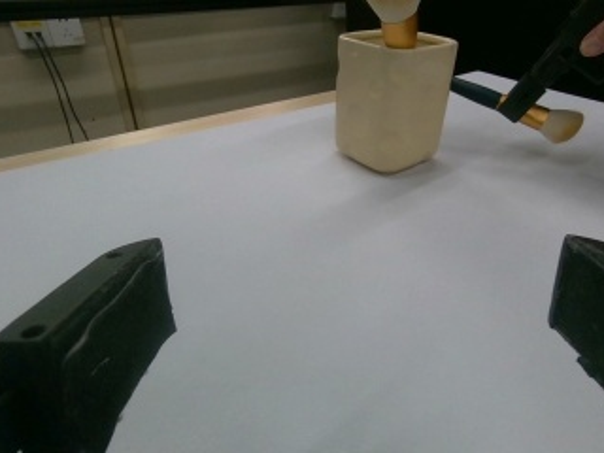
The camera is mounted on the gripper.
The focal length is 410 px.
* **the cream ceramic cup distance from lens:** 32.1 cm
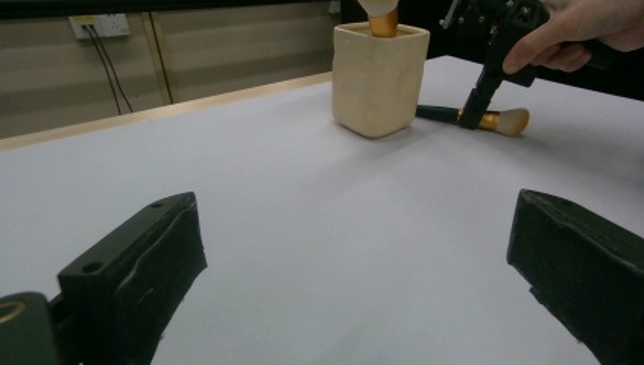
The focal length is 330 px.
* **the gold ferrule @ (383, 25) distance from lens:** 30.1 cm
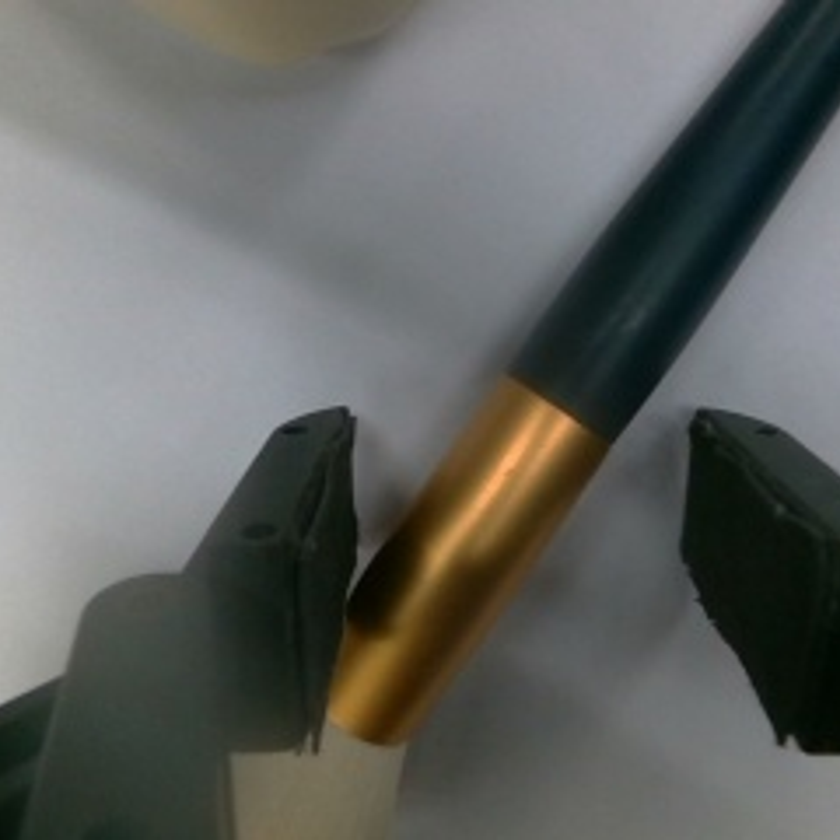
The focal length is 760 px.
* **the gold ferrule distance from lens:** 9.2 cm
